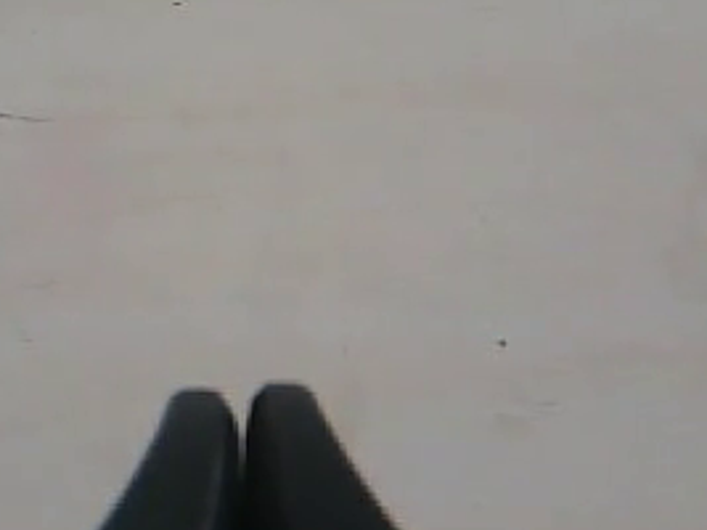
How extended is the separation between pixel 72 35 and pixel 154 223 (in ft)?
0.43

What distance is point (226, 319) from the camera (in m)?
0.38

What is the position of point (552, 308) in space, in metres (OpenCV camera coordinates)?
(0.056, 0.012, 0.380)

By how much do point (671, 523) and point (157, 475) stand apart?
0.25m

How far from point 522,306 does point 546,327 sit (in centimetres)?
1.0

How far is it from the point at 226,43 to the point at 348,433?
206 millimetres

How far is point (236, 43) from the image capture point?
0.50 meters

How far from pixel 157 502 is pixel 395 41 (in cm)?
41.4

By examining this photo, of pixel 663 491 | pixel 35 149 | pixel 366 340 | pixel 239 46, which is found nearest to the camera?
pixel 663 491

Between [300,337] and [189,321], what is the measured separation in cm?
3.4

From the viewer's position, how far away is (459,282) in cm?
39.1

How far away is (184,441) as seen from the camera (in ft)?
0.34

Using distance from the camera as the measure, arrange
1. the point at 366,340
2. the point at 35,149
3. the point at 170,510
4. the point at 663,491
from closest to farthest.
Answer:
the point at 170,510 → the point at 663,491 → the point at 366,340 → the point at 35,149

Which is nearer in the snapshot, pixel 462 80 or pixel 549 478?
pixel 549 478

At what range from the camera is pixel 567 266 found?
394 millimetres

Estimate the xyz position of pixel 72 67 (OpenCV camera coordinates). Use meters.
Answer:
(-0.109, -0.076, 0.496)

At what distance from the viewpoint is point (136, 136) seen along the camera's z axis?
458 millimetres

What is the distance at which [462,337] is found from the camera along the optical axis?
14.71 inches

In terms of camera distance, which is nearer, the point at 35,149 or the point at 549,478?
the point at 549,478

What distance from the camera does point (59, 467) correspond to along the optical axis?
1.133 feet

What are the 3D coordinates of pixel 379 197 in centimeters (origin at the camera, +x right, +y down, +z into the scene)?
(0.9, -2.2, 42.3)

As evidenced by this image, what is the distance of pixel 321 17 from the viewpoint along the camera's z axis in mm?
511

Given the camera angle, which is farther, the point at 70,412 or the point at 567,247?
the point at 567,247
